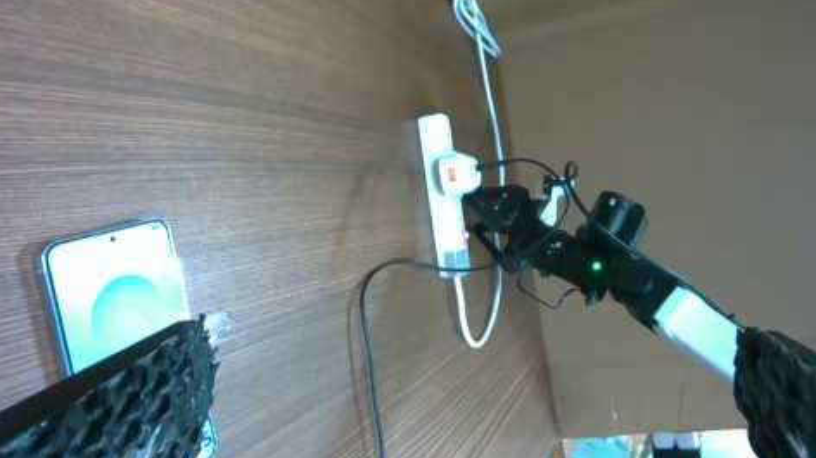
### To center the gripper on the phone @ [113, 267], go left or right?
left

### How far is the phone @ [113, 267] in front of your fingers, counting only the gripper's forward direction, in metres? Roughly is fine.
0.17 m

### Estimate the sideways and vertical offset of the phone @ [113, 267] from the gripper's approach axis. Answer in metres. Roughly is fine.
0.20 m left, 0.11 m down

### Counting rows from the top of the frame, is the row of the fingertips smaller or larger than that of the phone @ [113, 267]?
larger

